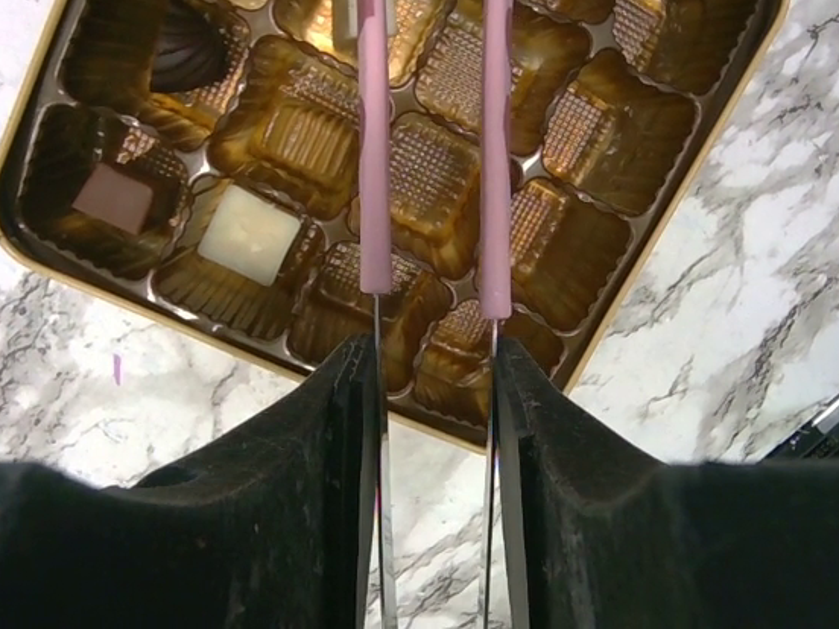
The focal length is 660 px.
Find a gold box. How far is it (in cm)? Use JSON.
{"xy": [604, 128], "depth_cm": 24.8}
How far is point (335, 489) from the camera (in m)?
0.09
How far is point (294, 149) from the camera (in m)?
0.21
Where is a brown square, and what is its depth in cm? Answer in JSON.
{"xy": [114, 199], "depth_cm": 19.8}
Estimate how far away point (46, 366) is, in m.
0.25
